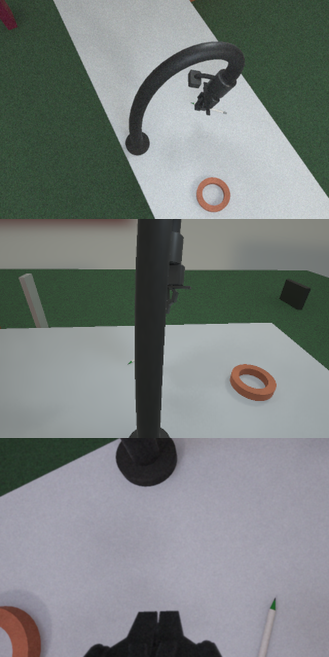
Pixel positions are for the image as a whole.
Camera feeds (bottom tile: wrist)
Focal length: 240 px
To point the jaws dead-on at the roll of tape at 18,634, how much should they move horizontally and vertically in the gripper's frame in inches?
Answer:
left by 7in, down by 4in
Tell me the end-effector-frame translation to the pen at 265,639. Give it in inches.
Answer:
right by 4in, down by 4in, forward by 6in
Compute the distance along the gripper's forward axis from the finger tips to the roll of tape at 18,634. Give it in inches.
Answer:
approx. 6in
